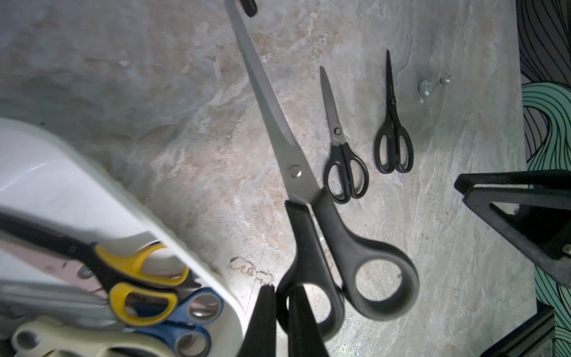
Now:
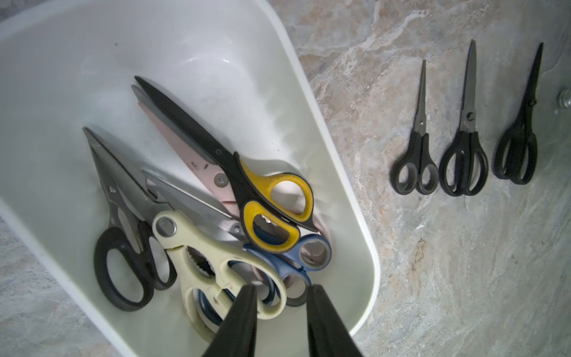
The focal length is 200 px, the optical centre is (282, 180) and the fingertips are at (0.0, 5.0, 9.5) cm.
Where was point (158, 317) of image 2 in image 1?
out of view
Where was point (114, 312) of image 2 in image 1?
out of view
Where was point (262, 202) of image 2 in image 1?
[130, 281]
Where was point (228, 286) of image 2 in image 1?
out of view
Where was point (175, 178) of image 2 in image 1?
[37, 283]
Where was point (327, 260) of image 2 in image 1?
[219, 309]
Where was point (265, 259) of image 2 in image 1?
[152, 331]
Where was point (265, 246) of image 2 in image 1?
[140, 322]
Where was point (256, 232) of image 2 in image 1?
[134, 308]
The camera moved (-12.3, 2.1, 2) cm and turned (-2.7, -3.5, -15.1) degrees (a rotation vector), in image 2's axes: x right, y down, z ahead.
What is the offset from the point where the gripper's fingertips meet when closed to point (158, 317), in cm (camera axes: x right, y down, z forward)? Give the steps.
In image 1: out of view, so can't triangulate
Depth: about 13.9 cm
Right of the camera: about -8.6 cm
Down from the camera: about 8.9 cm
From the fingertips = (right, down, depth) - fingertips = (-8.6, 8.9, 13.9) - (0.0, 5.0, 9.5) = (-8.6, 3.9, 4.4) cm
Would the fingertips close on that exact spot? no
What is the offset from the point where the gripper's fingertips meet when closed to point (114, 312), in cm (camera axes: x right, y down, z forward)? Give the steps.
In image 1: out of view, so can't triangulate
Depth: about 11.3 cm
Right of the camera: about -9.5 cm
Down from the camera: about 7.0 cm
From the fingertips = (right, down, depth) - fingertips = (-9.5, 7.0, 11.3) - (0.0, 5.0, 9.5) = (-9.5, 2.0, 1.8) cm
Would the fingertips close on that exact spot? no
